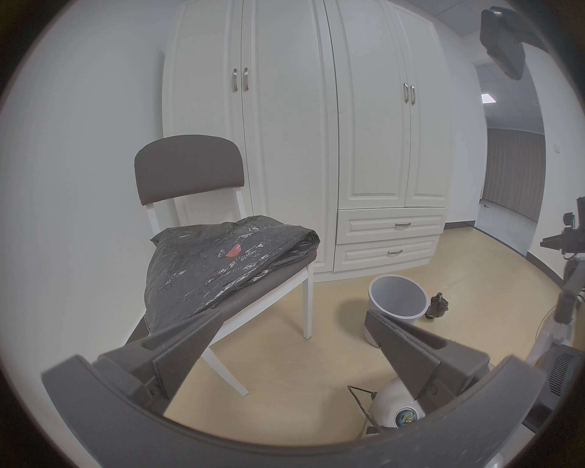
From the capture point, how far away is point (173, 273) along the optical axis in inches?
10.52

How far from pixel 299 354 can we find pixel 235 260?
0.513 m

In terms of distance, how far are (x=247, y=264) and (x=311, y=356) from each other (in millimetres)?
515

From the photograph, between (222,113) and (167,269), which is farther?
(222,113)

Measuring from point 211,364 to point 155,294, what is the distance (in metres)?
0.189

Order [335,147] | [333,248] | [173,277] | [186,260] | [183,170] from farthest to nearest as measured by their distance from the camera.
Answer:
1. [333,248]
2. [335,147]
3. [183,170]
4. [186,260]
5. [173,277]

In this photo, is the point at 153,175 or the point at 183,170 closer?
the point at 153,175

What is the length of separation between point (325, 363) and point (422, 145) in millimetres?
1119

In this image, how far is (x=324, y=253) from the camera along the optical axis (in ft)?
2.734

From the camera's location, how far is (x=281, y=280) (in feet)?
1.080

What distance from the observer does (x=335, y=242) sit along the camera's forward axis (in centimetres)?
80.9

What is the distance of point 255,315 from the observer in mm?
330

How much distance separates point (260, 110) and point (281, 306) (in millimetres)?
912

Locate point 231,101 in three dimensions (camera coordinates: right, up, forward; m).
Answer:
(-0.250, 0.555, 0.504)

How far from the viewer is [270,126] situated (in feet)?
1.856

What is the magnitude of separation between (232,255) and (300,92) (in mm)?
681

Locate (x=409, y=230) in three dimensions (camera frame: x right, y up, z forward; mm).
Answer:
(691, 26, 797)

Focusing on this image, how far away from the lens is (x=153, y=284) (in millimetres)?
246

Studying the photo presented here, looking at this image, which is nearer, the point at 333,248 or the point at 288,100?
the point at 288,100

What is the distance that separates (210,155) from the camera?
0.482m

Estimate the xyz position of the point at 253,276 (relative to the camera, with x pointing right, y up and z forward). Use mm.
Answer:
(-71, -77, 286)

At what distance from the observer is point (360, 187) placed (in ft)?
2.282

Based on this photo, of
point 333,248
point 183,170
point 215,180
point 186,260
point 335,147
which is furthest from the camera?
point 333,248
